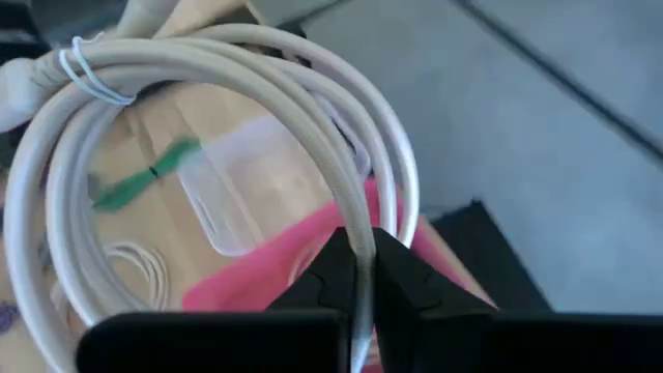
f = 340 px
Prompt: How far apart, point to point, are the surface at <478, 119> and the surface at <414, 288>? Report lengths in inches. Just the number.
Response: 59.6

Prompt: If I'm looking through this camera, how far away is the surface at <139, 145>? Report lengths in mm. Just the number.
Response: 501

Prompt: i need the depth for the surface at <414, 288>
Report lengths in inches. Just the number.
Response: 2.6

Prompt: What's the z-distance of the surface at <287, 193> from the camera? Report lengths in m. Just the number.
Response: 0.451

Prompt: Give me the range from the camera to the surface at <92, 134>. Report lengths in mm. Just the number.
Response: 116

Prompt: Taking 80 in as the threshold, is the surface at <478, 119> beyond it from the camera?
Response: no

